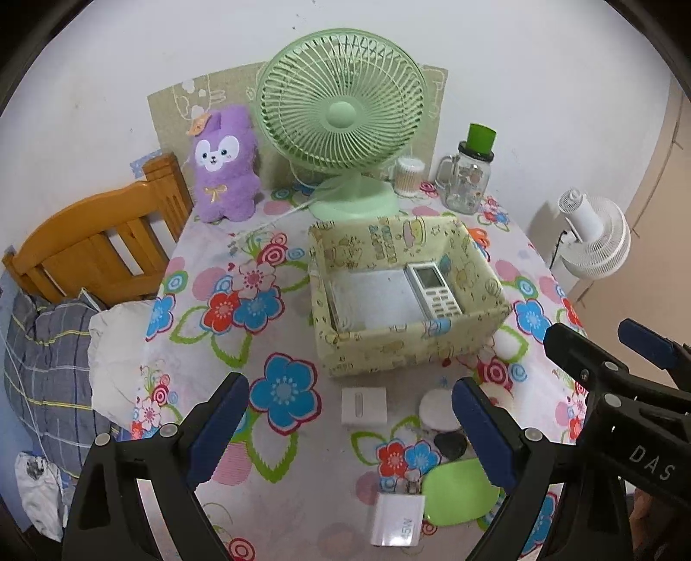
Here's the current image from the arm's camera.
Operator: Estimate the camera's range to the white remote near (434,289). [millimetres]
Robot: Close to 334 mm.
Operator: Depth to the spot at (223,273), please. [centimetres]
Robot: It's about 38.2 cm away.
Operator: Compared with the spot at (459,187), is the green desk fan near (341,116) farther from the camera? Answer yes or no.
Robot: No.
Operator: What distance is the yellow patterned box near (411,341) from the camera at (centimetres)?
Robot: 22.8 cm, roughly.
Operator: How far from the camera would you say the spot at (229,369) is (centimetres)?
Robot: 29.2 cm from the camera.
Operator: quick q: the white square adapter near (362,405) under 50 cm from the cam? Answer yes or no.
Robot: Yes.
